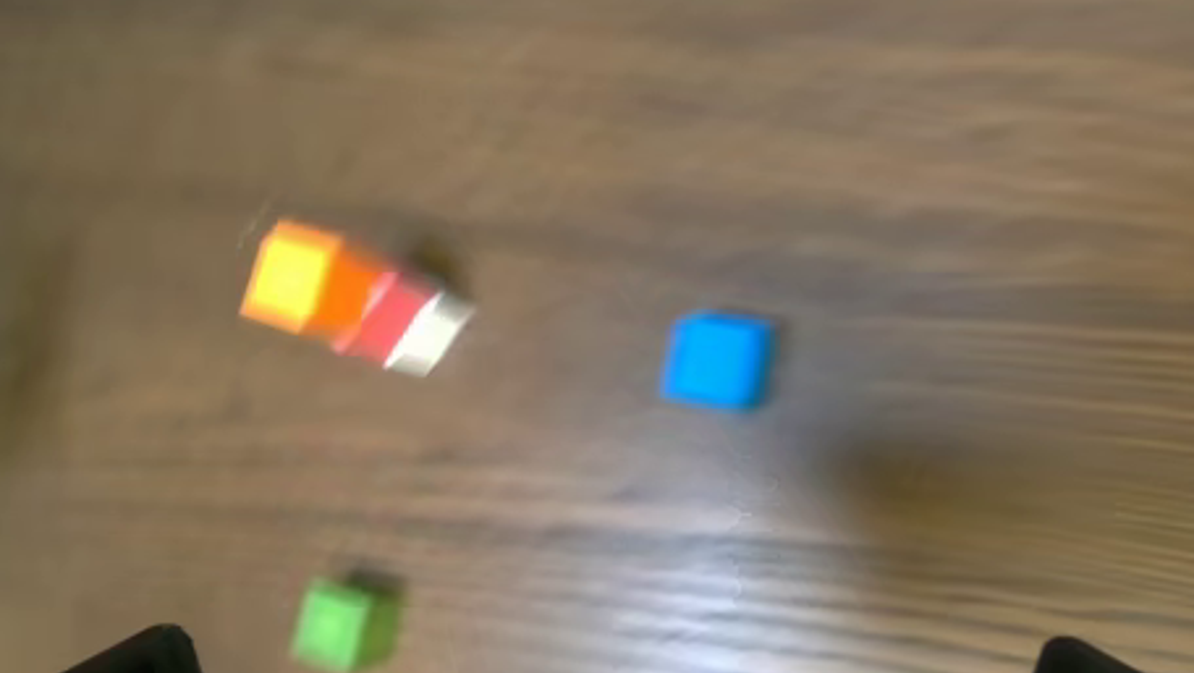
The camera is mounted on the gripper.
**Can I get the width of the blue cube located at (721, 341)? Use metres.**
0.033 metres.

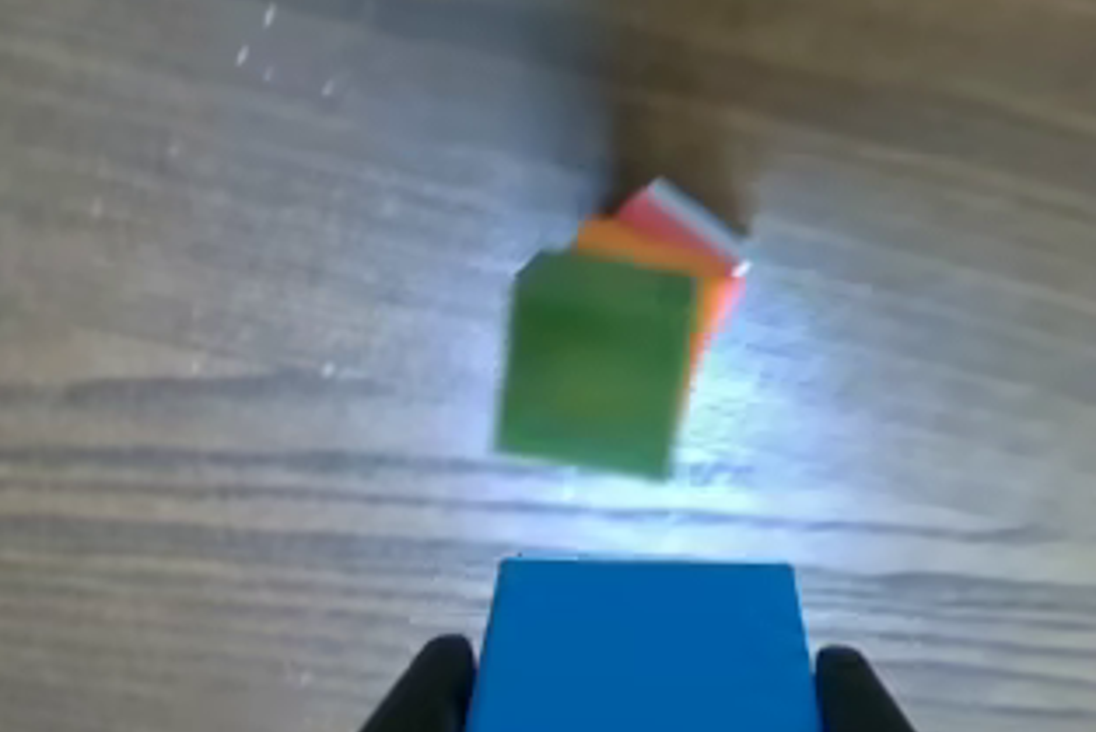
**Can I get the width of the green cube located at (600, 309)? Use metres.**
0.025 metres.

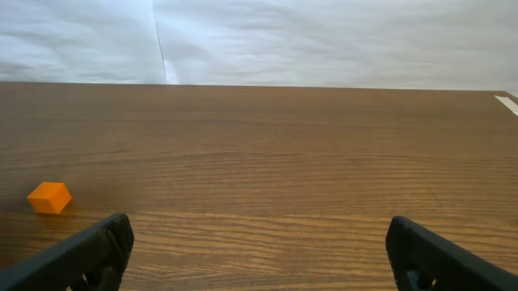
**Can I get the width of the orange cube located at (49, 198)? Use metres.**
0.044 metres.

